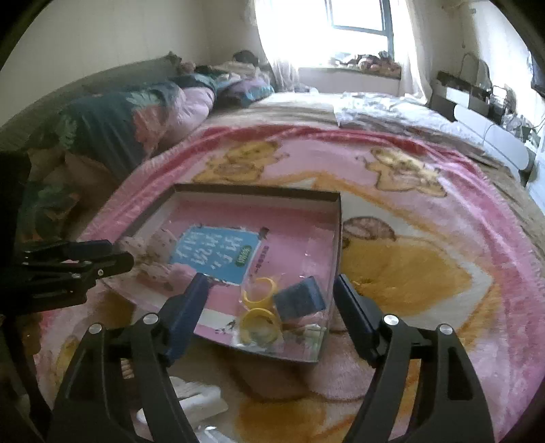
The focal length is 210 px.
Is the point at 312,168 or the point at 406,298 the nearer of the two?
the point at 406,298

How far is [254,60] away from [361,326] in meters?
2.800

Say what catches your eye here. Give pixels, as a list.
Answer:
- sunlit window (357, 20)

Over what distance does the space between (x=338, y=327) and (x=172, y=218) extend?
0.307 m

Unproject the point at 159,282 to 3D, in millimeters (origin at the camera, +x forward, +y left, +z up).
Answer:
(216, 131, -69)

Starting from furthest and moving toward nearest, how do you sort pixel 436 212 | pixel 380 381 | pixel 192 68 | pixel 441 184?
pixel 192 68 → pixel 441 184 → pixel 436 212 → pixel 380 381

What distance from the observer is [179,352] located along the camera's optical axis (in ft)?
0.217

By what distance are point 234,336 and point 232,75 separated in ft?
6.637

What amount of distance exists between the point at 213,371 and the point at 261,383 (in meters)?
0.047

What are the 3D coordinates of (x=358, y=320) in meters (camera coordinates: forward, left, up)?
(0.077, -0.038, -0.041)

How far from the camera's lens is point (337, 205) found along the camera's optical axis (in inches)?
10.98

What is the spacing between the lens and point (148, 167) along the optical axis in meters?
0.480

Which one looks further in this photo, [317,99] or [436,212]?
[317,99]

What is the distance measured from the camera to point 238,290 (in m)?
0.220

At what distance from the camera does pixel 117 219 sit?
0.370 metres

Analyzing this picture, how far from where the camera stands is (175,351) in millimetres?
64

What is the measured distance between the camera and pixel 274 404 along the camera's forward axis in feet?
0.419

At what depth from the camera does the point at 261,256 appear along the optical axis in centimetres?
25.3
